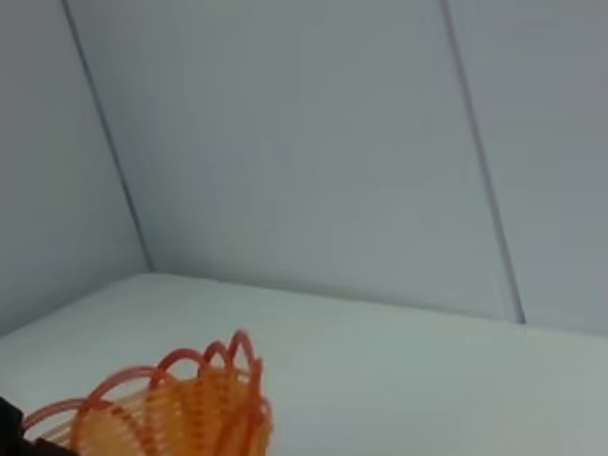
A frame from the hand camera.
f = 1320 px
- Has the spot at (580, 343) got more than 1300 millimeters of space between it and the camera?
[A] No
[B] Yes
- A
- How much extra depth does the spot at (238, 29) have over the spot at (532, 126)?
[A] 157 millimeters
[B] 313 millimeters
- A
- what depth is the spot at (321, 134) at
[A] 736 millimeters
[B] 1226 millimeters
- A
- Could you estimate how far the spot at (541, 167) is from the camera?
[A] 1171 millimeters
[B] 610 millimeters
- B
- Kindly provide the distance between the spot at (541, 167) and the spot at (532, 126).
- 20 millimeters
- depth from camera for the spot at (44, 121)
[A] 370 millimeters
[B] 588 millimeters
[C] 1479 millimeters
[D] 932 millimeters
- D
- The spot at (431, 408) is how far from the camera?
[A] 613 millimeters
[B] 1217 millimeters
- A
